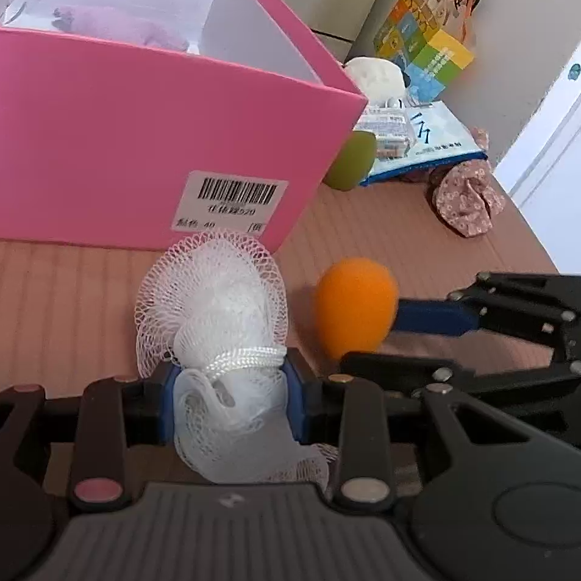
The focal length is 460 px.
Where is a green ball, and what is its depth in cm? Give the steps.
Pixel: (357, 155)
Opposite edges: (337, 189), (371, 132)
Size in pixels = sqrt((371 - 337)^2 + (189 - 132)^2) = 66 px
Physical size: about 5.0 cm
Depth = focal length * physical size / size in pixels = 460 * 5.0 / 66 = 34.8 cm
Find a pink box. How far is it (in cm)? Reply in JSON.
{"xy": [59, 136], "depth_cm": 16.8}
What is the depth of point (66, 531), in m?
0.049
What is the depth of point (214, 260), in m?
0.151
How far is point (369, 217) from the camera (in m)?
0.330
